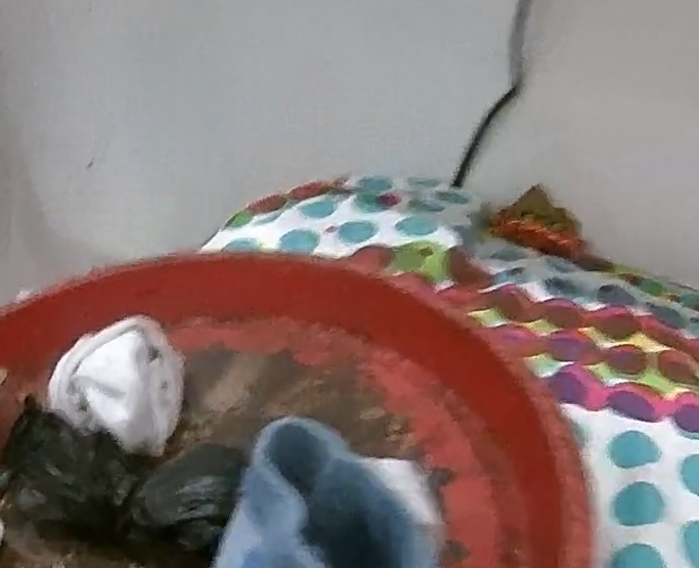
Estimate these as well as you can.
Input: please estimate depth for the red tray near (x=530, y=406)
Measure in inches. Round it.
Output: Looks like 9 inches.
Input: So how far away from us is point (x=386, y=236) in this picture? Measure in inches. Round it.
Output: Somewhere near 15 inches.
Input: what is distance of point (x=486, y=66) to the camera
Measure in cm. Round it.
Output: 41 centimeters, roughly.
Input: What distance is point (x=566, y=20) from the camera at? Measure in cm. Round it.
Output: It's roughly 36 centimeters from the lens.
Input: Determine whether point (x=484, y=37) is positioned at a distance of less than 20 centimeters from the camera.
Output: no
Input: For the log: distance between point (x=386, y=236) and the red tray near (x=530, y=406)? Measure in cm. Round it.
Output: Estimated: 18 centimeters.
